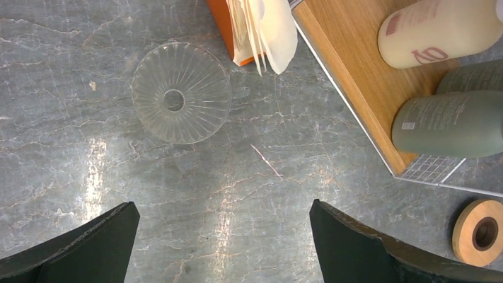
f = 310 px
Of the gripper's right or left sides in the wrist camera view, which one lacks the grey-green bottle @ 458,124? left
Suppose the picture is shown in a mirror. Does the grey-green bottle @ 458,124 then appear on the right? no
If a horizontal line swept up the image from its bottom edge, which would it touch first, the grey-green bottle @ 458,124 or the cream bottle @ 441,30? the grey-green bottle
